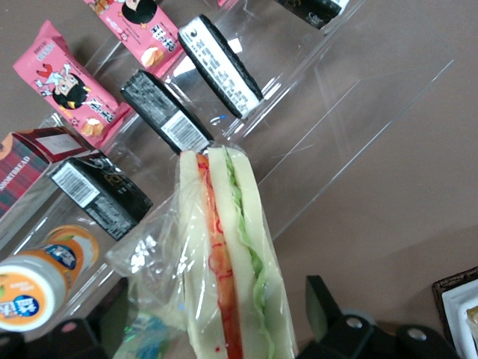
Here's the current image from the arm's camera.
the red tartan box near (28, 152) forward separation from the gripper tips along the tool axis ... 0.10 m
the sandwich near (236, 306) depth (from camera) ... 0.15 m
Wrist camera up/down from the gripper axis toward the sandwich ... Down
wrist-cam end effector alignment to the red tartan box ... Left: 0.17 m, then up: 0.06 m
